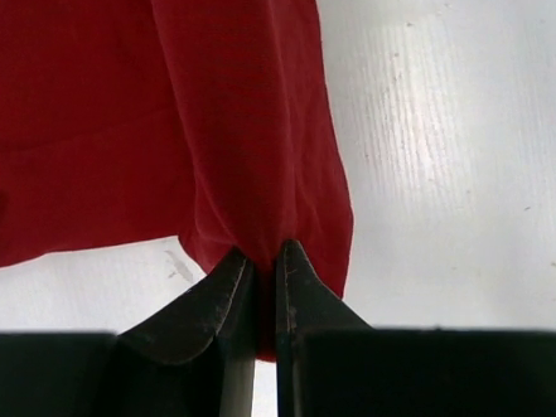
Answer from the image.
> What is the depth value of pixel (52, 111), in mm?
Approx. 319 mm
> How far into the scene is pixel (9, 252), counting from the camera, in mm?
Approx. 332 mm
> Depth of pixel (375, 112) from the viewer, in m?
Approx. 0.328 m
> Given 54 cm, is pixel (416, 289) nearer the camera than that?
Yep
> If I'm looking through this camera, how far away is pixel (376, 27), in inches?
Approx. 12.5 in
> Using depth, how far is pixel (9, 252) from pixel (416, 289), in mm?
Approx. 281 mm
